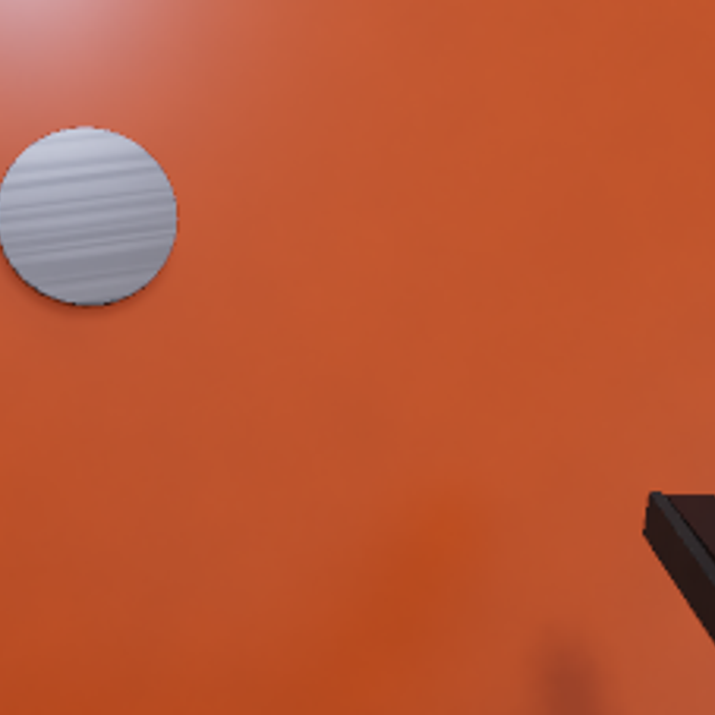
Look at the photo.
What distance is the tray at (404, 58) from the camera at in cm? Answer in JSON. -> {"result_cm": 15.8}
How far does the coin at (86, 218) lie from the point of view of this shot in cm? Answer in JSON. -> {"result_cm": 13.7}
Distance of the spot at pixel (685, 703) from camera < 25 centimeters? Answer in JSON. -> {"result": true}
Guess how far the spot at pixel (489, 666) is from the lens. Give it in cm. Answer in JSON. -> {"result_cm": 15.2}
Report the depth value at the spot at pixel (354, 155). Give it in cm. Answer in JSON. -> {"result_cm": 15.3}
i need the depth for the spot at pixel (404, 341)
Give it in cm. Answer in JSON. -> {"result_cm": 15.3}
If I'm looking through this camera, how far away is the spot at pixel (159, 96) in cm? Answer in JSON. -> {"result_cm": 14.4}
